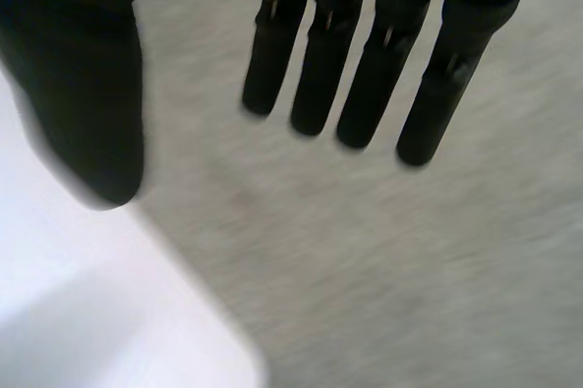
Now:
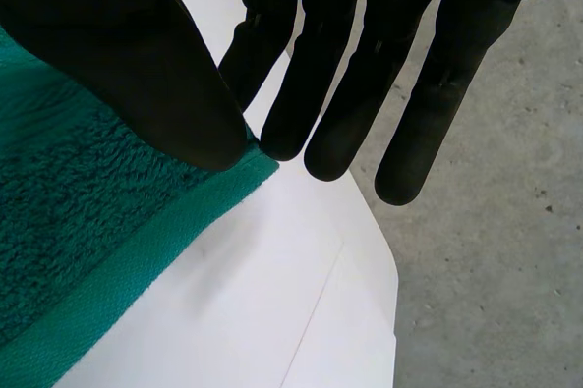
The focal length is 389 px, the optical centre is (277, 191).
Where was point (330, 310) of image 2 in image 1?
out of view
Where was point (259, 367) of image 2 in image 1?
out of view
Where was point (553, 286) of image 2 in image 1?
[385, 352]
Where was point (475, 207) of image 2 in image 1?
[313, 304]
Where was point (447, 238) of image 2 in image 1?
[300, 332]
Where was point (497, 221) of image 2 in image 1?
[332, 311]
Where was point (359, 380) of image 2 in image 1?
out of view
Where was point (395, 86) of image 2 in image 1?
[231, 222]
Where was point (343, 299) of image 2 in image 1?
out of view
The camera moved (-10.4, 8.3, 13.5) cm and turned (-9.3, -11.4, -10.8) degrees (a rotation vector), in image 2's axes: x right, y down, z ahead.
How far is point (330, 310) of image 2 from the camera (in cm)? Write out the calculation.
Same point in image 1: out of view, so can't triangulate
Depth ≈ 30.8 cm
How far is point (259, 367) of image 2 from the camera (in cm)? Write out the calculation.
Same point in image 1: out of view, so can't triangulate
Depth ≈ 20.9 cm
